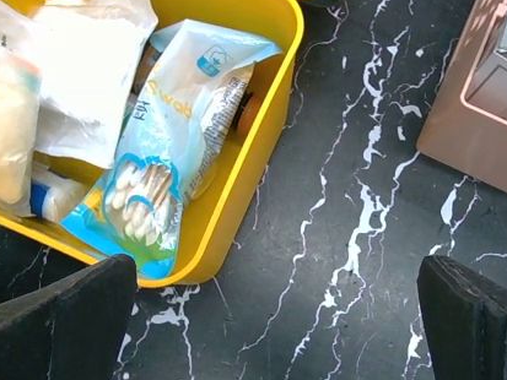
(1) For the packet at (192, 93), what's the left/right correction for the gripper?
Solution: 0.050 meters left
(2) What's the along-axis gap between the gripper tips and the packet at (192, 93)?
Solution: 0.133 meters
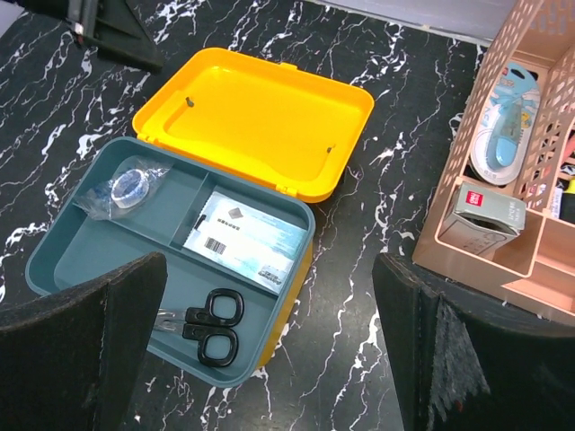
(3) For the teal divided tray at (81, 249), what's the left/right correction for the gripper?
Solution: 0.180 meters left
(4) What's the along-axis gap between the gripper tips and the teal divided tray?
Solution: 0.105 meters
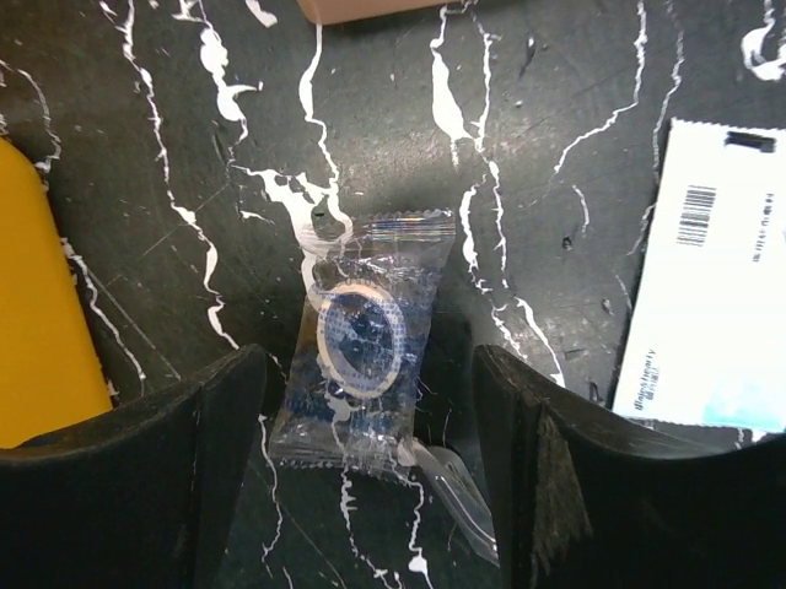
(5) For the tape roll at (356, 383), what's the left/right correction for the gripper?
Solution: 0.004 meters left
